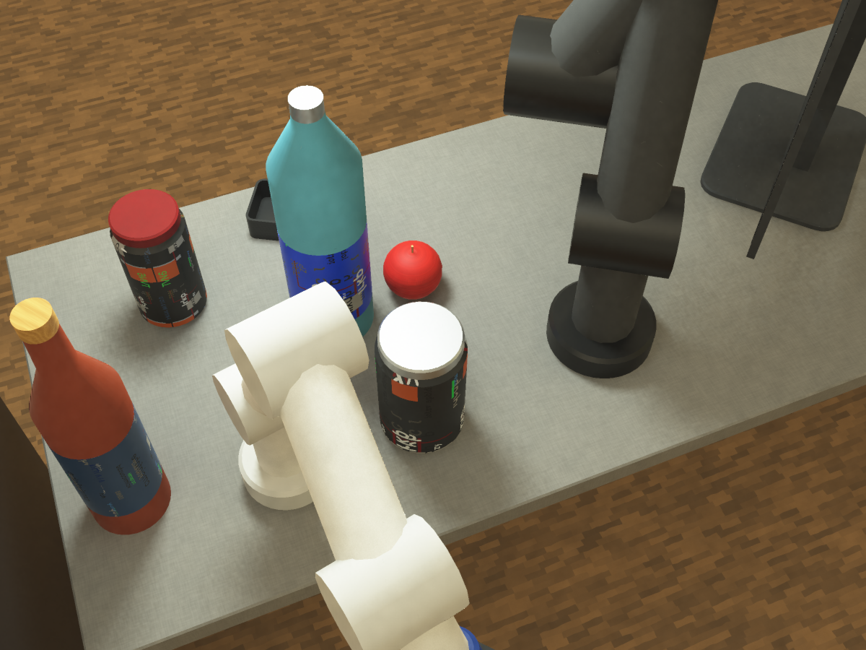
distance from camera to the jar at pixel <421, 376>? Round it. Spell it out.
Eighty-eight centimetres
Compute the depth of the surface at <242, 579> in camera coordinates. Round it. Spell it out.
Ninety-two centimetres
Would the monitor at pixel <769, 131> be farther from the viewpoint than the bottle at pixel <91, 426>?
Yes
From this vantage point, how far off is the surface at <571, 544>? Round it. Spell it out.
One hundred fifty-eight centimetres
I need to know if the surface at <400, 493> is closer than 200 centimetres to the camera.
Yes
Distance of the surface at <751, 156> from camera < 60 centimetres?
No
